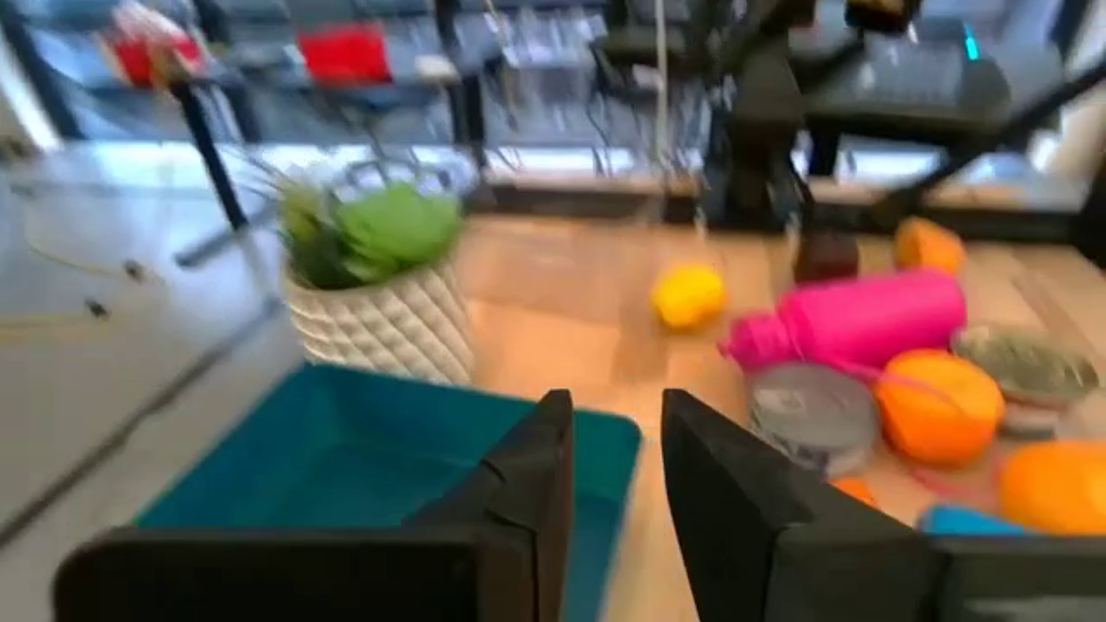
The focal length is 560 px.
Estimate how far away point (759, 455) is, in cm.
7.6
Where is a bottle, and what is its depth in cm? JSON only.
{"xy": [842, 325], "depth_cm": 42.4}
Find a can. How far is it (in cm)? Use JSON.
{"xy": [813, 405], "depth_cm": 38.8}
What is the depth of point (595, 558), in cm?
33.3
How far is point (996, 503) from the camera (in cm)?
35.6
